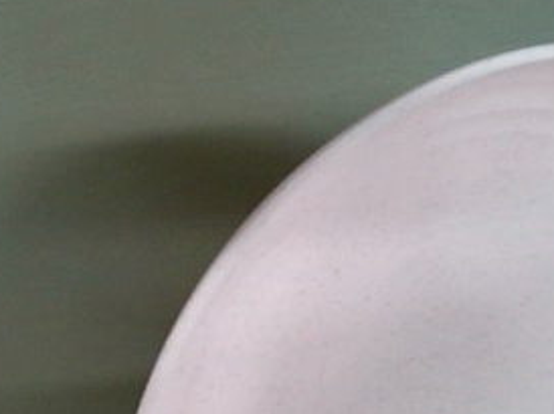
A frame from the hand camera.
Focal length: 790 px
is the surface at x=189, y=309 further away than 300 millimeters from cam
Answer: No.
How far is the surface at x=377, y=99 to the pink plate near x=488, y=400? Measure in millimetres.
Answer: Approximately 112 millimeters.
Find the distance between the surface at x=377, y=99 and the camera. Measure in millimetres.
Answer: Approximately 266 millimeters.
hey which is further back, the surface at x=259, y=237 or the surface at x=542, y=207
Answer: The surface at x=542, y=207.
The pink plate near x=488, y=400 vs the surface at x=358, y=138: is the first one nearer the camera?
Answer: No.
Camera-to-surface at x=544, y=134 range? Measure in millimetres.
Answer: Approximately 173 millimeters.
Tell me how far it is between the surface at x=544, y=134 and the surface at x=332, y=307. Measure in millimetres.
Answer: Approximately 57 millimeters.
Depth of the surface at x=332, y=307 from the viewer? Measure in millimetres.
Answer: Approximately 173 millimeters.
